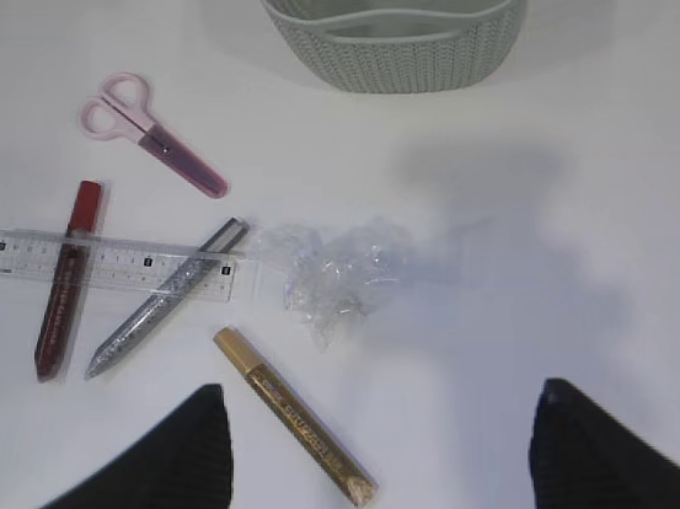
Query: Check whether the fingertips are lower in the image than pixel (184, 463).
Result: No.
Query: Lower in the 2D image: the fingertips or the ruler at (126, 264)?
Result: The fingertips.
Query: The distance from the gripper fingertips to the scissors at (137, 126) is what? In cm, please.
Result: 35.5 cm.
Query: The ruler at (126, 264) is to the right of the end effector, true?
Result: No.
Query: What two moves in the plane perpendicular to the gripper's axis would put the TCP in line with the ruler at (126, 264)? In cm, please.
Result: Left by 15.1 cm; down by 7.7 cm.
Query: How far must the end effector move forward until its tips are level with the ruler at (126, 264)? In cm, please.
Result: 24.6 cm.
